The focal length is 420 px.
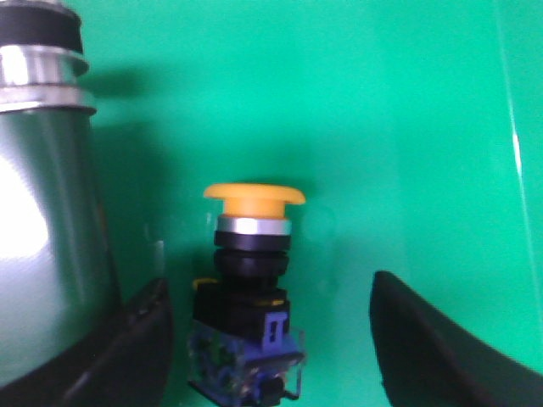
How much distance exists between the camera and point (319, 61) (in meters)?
0.18

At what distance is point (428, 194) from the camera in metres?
0.19

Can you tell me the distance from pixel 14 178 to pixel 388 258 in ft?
0.47

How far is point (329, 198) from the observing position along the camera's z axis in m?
0.18

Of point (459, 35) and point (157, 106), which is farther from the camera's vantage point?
point (459, 35)

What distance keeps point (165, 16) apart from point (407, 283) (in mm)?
148

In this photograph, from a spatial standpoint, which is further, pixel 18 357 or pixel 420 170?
pixel 420 170

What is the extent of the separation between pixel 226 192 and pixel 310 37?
0.08 meters

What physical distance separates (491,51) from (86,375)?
8.49 inches

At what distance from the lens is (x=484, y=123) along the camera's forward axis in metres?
0.20

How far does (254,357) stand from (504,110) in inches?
6.70

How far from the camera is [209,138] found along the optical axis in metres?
0.16

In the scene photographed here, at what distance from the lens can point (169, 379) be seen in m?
0.15

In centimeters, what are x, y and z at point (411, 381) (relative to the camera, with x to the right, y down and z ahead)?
(3.0, 4.0, 8.9)

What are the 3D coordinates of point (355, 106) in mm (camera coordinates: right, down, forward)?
(38, -38, 182)

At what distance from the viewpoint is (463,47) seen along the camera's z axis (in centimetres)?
20.0

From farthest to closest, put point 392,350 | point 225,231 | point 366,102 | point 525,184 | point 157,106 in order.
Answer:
1. point 525,184
2. point 366,102
3. point 157,106
4. point 225,231
5. point 392,350

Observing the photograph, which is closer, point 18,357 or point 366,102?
point 18,357

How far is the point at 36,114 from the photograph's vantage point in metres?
0.10

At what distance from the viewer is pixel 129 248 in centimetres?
15.1

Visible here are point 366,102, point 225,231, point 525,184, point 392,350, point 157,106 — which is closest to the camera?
point 392,350

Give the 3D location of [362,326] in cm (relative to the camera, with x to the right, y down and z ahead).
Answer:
(4.0, 5.6, 17.7)

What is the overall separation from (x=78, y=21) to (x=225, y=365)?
0.11 m
